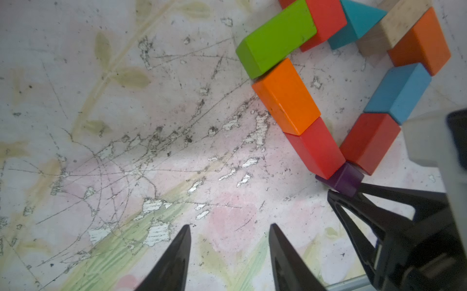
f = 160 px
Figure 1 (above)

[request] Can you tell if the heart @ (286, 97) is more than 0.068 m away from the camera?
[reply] yes
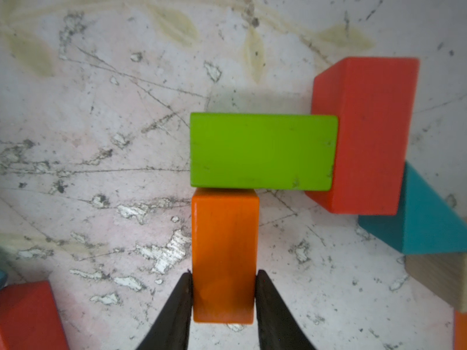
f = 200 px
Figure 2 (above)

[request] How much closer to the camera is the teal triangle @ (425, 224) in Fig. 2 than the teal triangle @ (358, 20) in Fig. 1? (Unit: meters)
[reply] 0.06 m
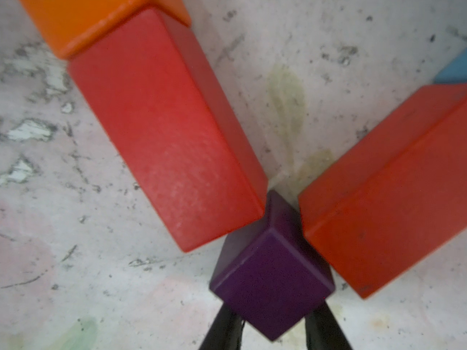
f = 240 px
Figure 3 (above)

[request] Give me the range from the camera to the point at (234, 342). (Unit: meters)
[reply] 0.08 m
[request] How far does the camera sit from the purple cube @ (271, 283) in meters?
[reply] 0.08 m
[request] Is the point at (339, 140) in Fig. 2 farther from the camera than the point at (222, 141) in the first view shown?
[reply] no
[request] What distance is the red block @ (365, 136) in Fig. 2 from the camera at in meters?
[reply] 0.08 m
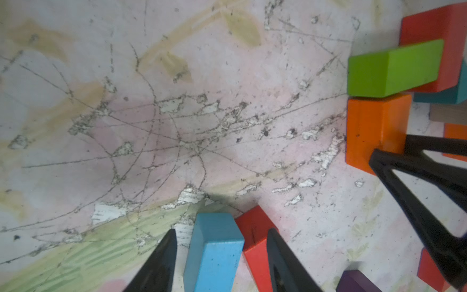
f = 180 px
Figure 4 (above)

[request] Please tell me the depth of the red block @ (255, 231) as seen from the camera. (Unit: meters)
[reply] 0.14 m
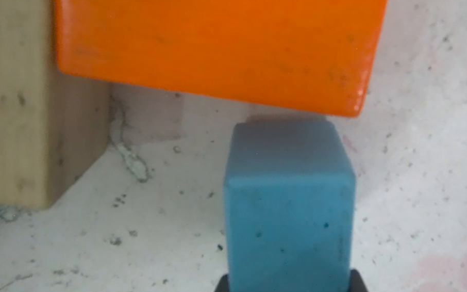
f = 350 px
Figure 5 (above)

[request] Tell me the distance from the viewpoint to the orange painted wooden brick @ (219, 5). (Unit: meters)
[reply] 0.06 m
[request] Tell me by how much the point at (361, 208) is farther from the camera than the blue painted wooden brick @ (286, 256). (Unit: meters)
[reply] 0.03 m
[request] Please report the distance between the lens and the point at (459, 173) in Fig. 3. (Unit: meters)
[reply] 0.06 m
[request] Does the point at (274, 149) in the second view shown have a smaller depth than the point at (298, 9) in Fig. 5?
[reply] no
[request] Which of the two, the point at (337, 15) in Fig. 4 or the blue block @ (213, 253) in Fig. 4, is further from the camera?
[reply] the point at (337, 15) in Fig. 4
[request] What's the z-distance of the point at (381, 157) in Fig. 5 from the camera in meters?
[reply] 0.10 m
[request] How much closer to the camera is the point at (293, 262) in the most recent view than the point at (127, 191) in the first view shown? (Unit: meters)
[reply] 0.08 m
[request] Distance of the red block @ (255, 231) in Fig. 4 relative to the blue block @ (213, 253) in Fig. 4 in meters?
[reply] 0.04 m
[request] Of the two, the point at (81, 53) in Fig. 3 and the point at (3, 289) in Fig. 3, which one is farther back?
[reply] the point at (3, 289) in Fig. 3
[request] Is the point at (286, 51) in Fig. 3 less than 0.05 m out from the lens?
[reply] no
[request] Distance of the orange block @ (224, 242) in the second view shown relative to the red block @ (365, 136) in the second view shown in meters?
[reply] 0.07 m
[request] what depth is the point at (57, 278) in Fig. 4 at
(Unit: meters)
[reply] 0.11 m
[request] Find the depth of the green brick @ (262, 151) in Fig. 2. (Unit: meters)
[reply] 0.08 m
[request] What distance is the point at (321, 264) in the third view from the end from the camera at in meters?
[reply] 0.08 m
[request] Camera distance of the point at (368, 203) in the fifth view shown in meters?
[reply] 0.11 m
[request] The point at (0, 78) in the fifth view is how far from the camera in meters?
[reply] 0.07 m
